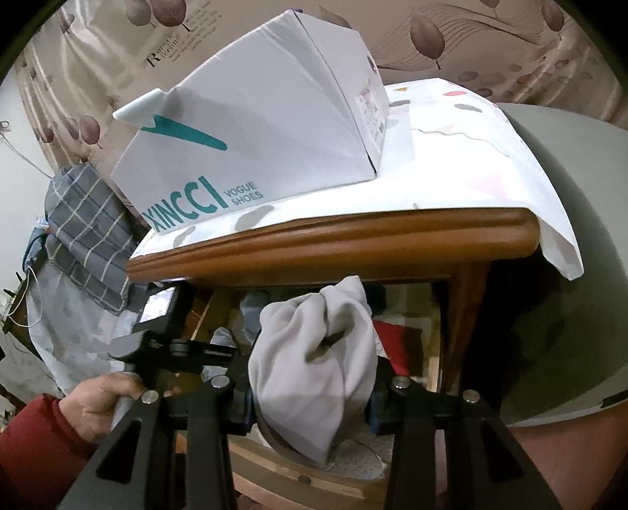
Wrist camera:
Question: the camera and the white shoe box at (x=251, y=137) less than 7 centimeters apart?
Answer: no

Question: Determine the distance from the cloth-covered wooden table at (x=334, y=239) to the white shoe box at (x=251, y=137). Tell me briefly.
Answer: That's roughly 8.4 centimeters.

Question: What distance separates the cloth-covered wooden table at (x=334, y=239) from the camera? Tell me briefly.
Answer: I'd say 13.3 centimeters.

Question: Check: the spot at pixel (x=124, y=163) nearer than 10 centimeters to camera?
Answer: no

Question: Assess if the spot at pixel (x=122, y=219) is at a larger distance from the camera than the spot at pixel (x=340, y=331).
Answer: yes

Question: I want to know how far the spot at pixel (x=448, y=437) is from the camera. Tell me briefly.
Answer: Its depth is about 6.2 centimeters.

